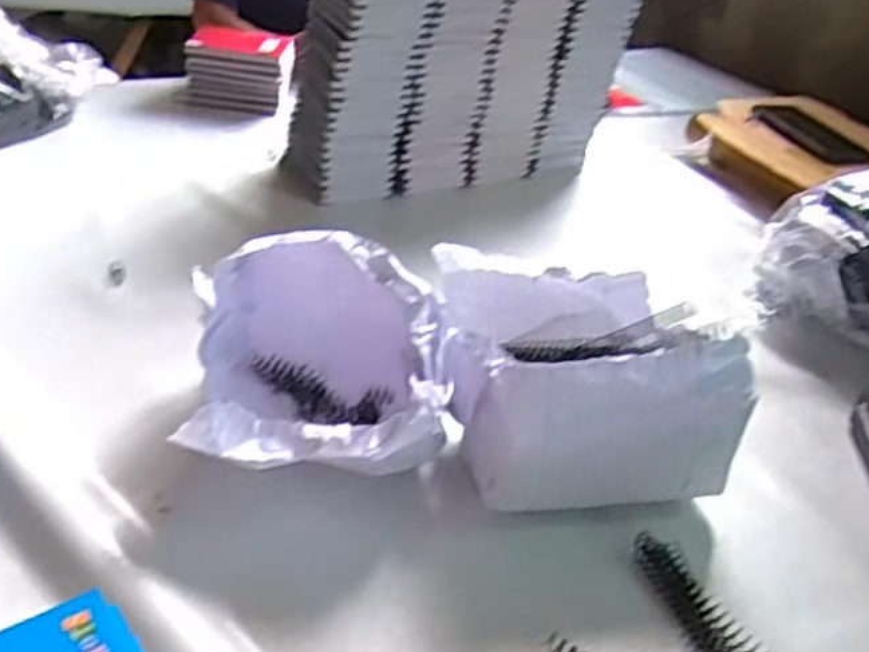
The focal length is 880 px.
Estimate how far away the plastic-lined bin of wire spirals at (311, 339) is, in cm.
64.0
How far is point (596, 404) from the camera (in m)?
0.60
